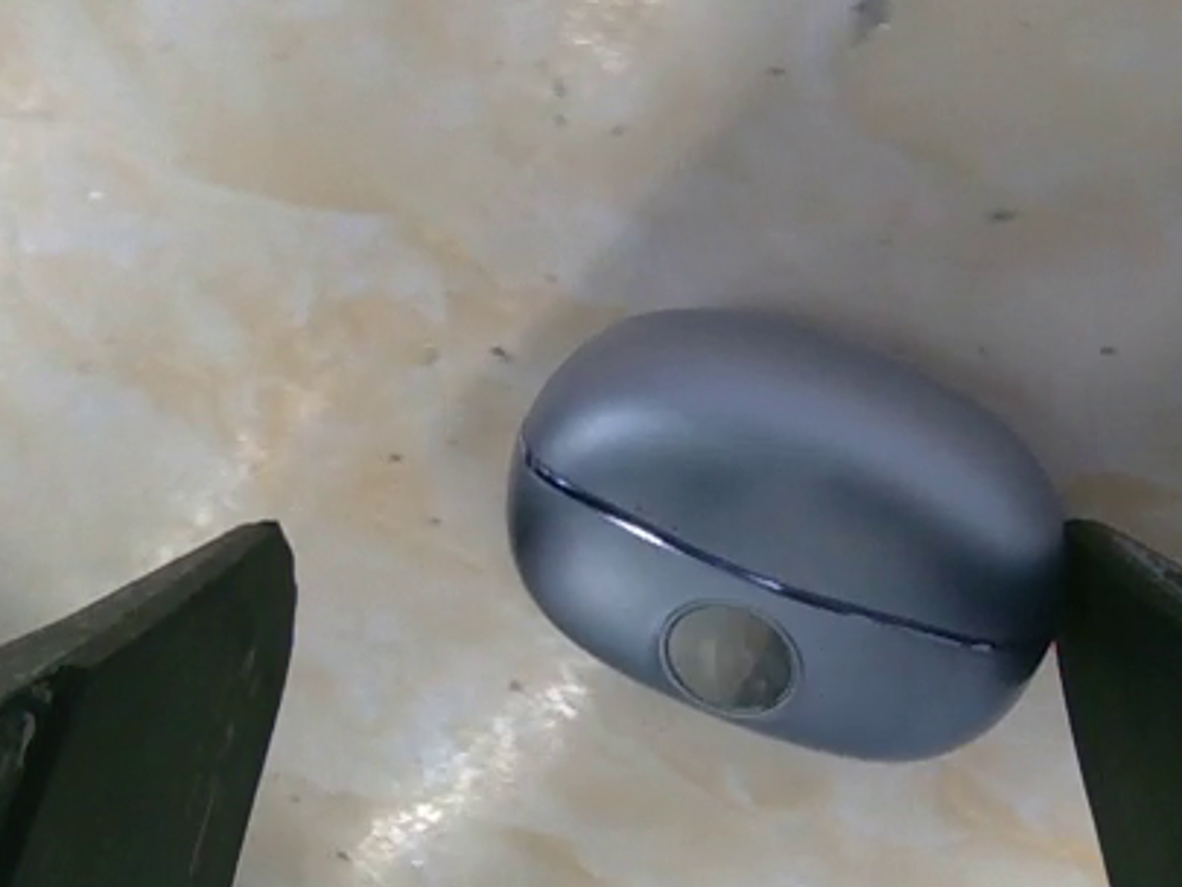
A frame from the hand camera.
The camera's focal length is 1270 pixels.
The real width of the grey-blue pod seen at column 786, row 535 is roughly two inches.
